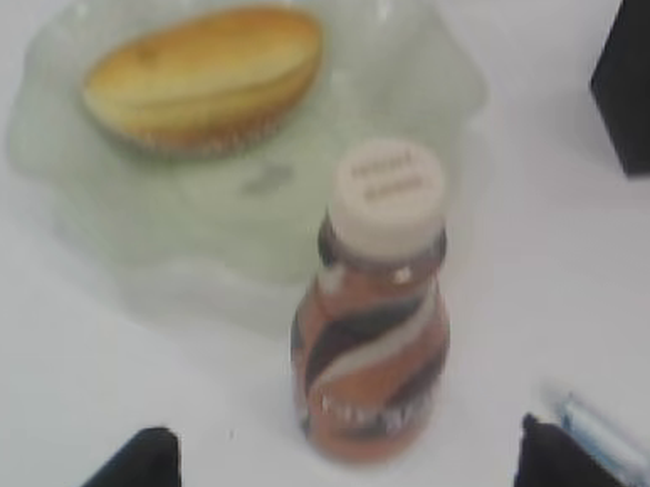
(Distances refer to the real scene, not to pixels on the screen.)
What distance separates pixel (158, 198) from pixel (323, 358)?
~17.7 cm
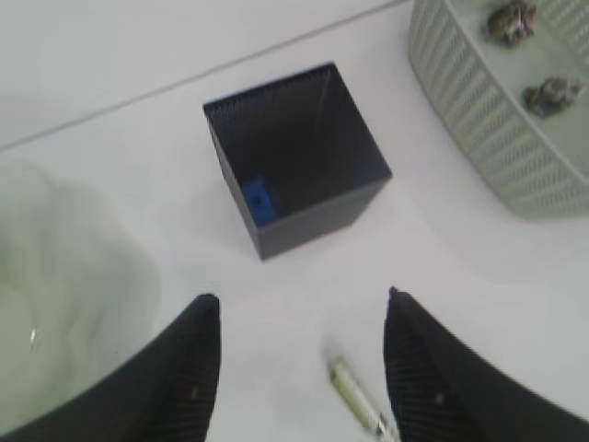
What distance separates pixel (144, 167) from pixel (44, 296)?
~10.4 cm
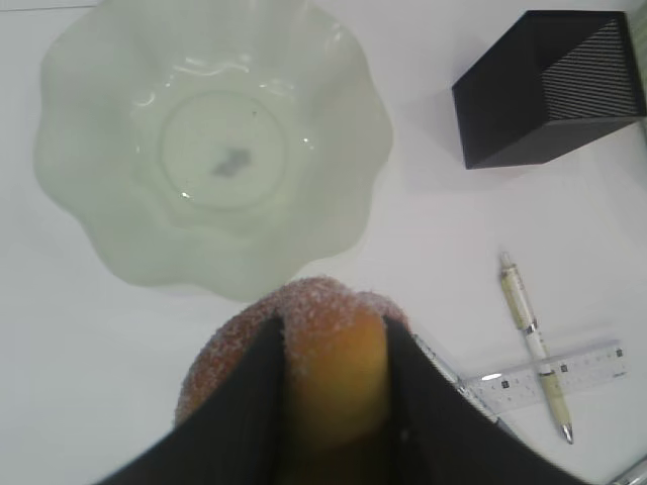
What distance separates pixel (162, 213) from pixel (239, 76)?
~11.6 cm
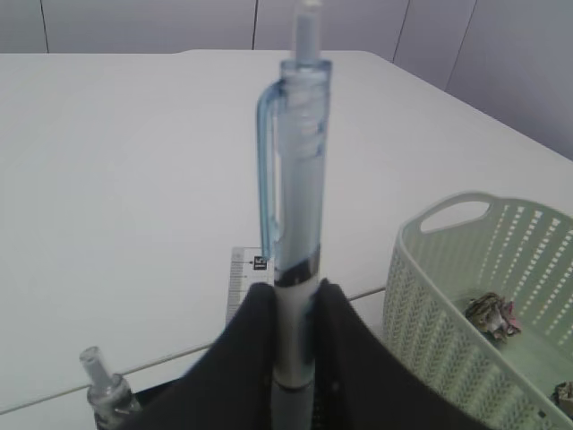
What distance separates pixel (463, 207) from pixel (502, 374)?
~30.8 cm
